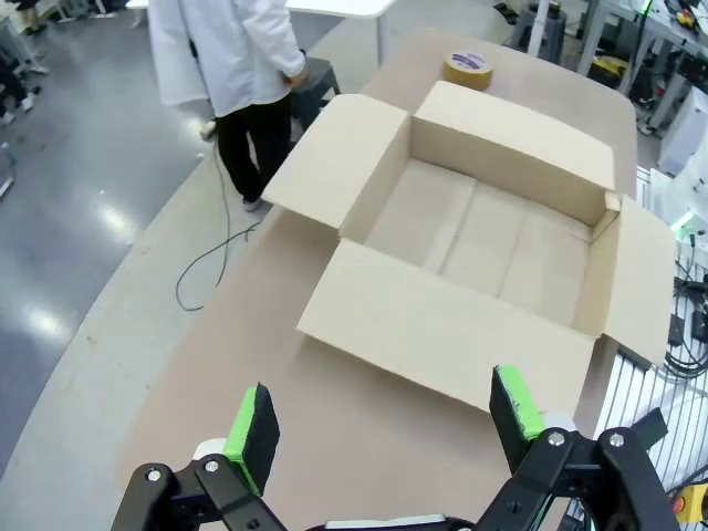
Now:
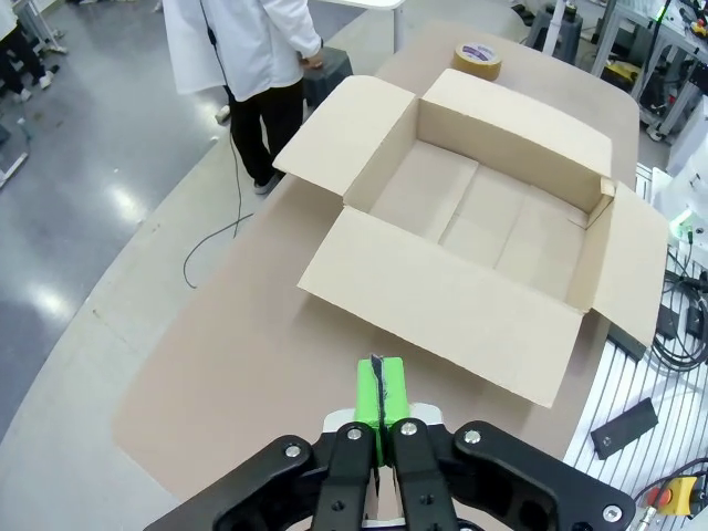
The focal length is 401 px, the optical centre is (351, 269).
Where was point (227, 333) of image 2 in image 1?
[225, 375]
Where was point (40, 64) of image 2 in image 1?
[21, 86]
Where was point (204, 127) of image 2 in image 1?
[189, 143]
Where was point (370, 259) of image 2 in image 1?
[370, 297]
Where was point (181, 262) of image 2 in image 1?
[174, 284]
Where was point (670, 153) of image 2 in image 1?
[662, 146]
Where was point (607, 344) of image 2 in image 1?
[616, 359]
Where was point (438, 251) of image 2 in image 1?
[440, 283]
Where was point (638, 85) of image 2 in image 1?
[626, 80]
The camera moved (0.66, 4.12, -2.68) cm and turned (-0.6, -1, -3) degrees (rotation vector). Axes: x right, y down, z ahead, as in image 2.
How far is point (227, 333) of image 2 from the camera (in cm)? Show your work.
In image 1: (225, 375)
Lens distortion: too large to triangulate
Depth by eye ≈ 56.4 cm
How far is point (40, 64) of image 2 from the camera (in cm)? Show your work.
In image 1: (21, 86)
Lens distortion: too large to triangulate
Depth by eye ≈ 243.5 cm
